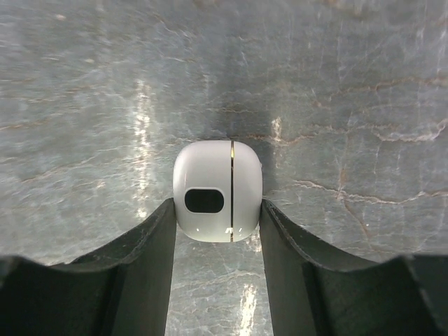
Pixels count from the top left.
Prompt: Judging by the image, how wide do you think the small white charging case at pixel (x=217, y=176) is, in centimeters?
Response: 4.3 cm, roughly.

